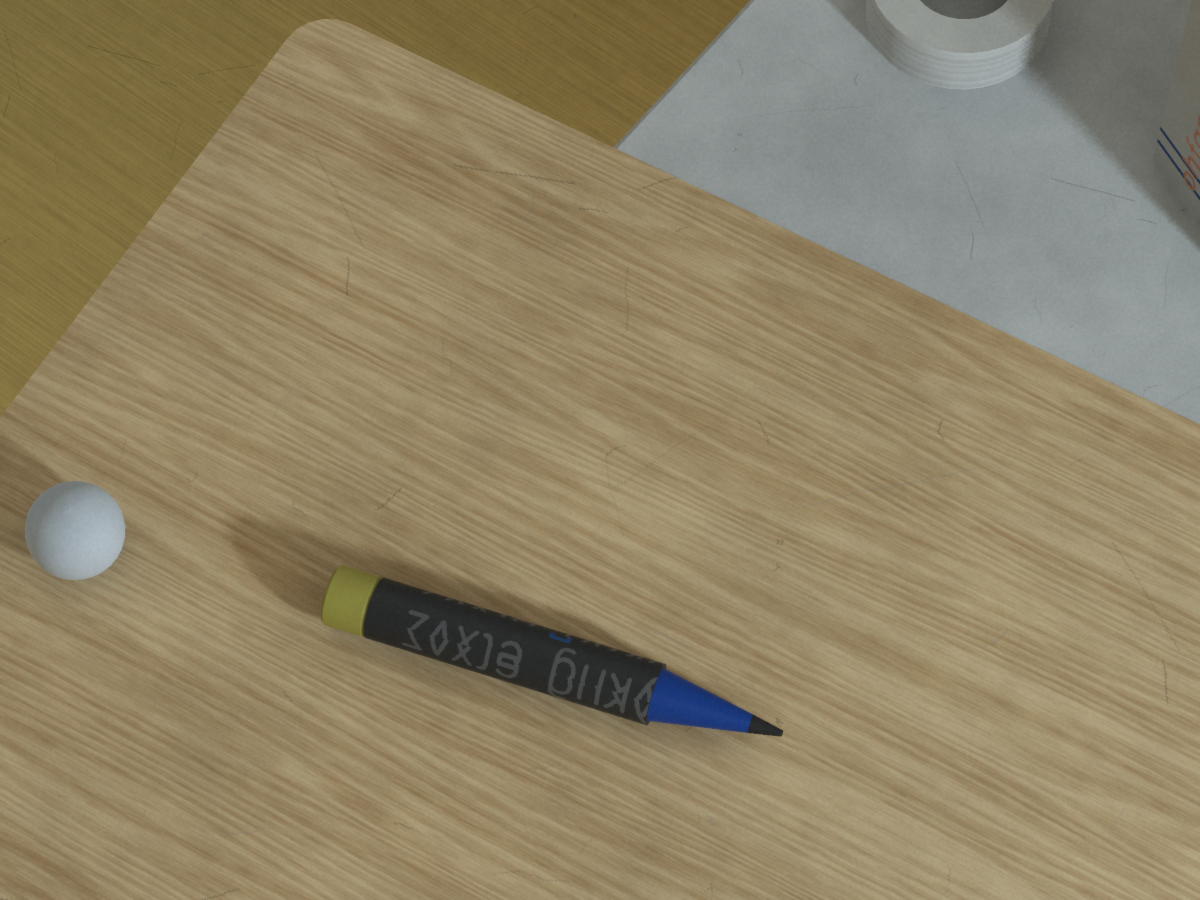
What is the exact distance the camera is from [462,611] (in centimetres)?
88.5

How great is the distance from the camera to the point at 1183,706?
2.907ft

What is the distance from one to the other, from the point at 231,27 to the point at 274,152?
1.126 meters

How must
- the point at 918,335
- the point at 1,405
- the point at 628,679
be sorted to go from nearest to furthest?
the point at 628,679, the point at 918,335, the point at 1,405

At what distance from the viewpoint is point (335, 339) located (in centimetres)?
94.7

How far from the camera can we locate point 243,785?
0.879 m

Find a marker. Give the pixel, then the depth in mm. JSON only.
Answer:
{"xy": [525, 654], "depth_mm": 878}

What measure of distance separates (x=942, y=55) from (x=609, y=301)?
0.418 feet

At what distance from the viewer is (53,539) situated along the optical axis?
889 millimetres

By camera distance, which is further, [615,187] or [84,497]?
[615,187]

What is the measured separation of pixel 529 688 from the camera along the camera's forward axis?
2.901 ft

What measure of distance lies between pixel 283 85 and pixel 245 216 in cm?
4.9

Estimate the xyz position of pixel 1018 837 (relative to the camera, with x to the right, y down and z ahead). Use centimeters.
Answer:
(11.3, 10.5, 86.9)

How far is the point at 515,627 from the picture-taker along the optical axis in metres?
0.882

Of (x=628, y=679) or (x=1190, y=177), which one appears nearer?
(x=628, y=679)

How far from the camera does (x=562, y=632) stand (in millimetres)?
885

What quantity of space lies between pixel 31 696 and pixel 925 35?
0.331m

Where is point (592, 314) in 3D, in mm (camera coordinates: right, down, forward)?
(-2, -40, 949)
